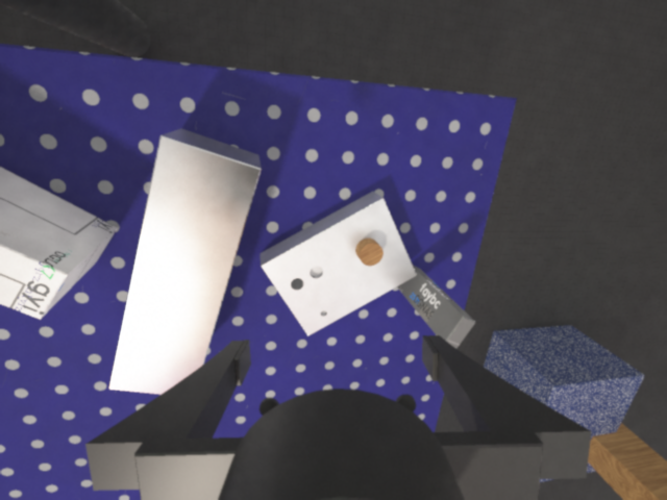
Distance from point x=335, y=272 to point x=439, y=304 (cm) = 10.1
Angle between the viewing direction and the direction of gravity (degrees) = 26
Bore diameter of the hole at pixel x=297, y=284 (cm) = 1.3
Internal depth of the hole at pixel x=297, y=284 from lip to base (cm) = 2.2
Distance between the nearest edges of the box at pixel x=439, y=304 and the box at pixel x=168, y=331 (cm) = 18.2
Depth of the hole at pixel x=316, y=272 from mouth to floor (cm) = 0.6
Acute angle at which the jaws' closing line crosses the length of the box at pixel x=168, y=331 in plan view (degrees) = 68
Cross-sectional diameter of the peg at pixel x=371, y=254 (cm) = 2.3
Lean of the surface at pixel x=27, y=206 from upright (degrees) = 0
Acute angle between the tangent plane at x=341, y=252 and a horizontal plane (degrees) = 0
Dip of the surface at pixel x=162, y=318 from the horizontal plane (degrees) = 0
